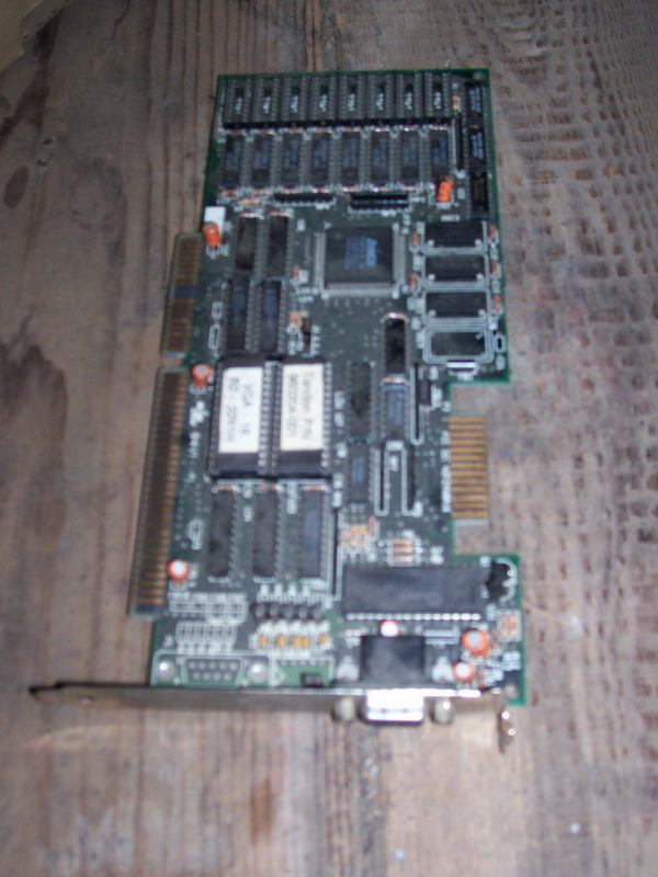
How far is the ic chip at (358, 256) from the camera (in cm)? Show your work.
Edges: (324, 256), (393, 256)
True span ≈ 2.2 cm
Span in the image = 393 - 324 = 69 px
Focal length ≈ 1070 px
Depth = focal length · true span / span in the image = 1070 · 2.2 / 69 = 34.1 cm
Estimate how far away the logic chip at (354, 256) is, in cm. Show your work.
Edges: (324, 256), (393, 256)
True span ≈ 2.2 cm
Span in the image = 393 - 324 = 69 px
Depth = focal length · true span / span in the image = 1070 · 2.2 / 69 = 34.1 cm
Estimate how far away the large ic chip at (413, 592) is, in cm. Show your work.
Edges: (341, 591), (481, 590)
True span ≈ 3.8 cm
Span in the image = √((481 - 341)² + (591 - 590)²) = 140 px
Depth = focal length · true span / span in the image = 1070 · 3.8 / 140 = 29.0 cm
